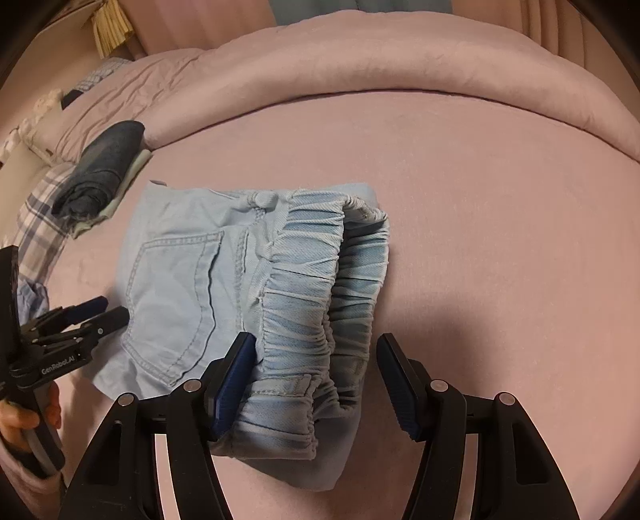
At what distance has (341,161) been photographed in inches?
7.78

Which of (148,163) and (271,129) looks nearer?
(271,129)

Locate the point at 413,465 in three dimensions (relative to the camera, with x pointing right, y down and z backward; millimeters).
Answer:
(42, 87, -81)

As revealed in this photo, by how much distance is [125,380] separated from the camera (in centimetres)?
13.4

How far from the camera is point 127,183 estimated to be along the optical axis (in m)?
0.342

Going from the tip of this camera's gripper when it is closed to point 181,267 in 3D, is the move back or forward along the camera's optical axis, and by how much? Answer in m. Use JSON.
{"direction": "forward", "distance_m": 0.023}

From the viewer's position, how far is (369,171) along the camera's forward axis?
0.183 meters

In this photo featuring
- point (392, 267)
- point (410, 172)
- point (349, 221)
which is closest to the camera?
point (349, 221)

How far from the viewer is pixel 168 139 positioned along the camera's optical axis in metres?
0.366

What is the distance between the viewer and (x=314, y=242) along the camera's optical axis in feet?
0.314

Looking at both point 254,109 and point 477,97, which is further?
point 254,109

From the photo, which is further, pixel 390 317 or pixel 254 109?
pixel 254 109

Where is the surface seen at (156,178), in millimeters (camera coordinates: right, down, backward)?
(-256, -149, -306)

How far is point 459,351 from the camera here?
0.340ft

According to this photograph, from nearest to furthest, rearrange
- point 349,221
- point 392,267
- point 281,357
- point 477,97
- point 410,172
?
point 281,357 < point 349,221 < point 392,267 < point 410,172 < point 477,97

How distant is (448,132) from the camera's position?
7.44 inches

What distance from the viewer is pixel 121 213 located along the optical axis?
29.3 centimetres

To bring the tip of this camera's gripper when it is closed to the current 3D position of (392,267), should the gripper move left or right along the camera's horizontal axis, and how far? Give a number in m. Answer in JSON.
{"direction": "right", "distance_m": 0.040}

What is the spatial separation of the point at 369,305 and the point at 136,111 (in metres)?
0.856

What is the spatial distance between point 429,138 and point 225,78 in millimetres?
332

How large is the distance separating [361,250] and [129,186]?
0.469m

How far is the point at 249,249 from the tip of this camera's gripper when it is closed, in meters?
0.063

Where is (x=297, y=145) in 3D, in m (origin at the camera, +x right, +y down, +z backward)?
(-0.024, -0.133, -0.231)

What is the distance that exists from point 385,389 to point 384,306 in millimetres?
43

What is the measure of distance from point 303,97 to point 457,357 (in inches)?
14.52

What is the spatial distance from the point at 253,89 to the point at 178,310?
33.0 cm

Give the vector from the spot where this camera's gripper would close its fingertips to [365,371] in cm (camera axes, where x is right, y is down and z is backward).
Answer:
(2.1, 1.1, 1.7)
